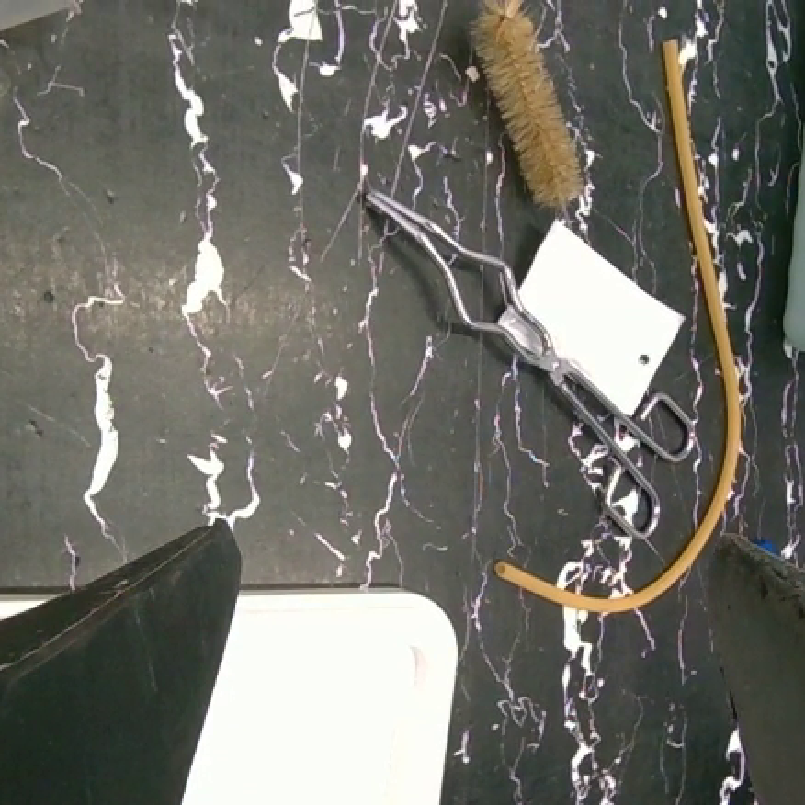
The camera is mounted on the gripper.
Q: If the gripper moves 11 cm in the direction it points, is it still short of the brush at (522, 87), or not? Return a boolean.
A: True
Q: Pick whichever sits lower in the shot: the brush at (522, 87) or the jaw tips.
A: The jaw tips
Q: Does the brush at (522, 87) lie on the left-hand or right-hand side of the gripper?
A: Right
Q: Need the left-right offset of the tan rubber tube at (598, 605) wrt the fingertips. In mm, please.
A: Right by 66 mm
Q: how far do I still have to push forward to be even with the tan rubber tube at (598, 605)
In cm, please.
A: 12 cm
